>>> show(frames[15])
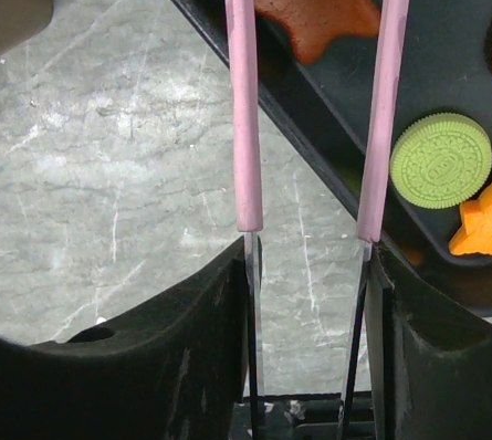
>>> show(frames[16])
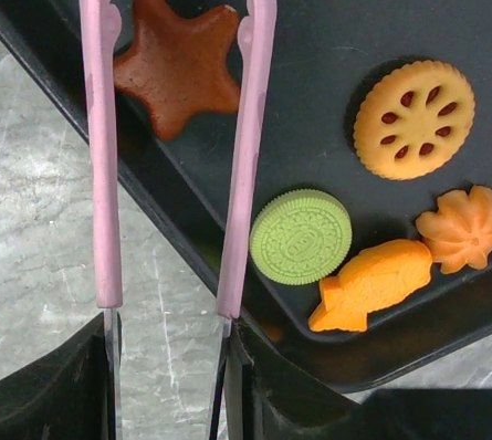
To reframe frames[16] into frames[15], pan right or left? left
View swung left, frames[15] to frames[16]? no
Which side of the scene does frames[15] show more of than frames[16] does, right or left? left
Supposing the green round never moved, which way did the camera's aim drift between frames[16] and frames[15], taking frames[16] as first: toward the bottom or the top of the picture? the bottom
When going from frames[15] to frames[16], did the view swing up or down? up
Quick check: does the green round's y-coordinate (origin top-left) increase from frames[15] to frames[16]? yes
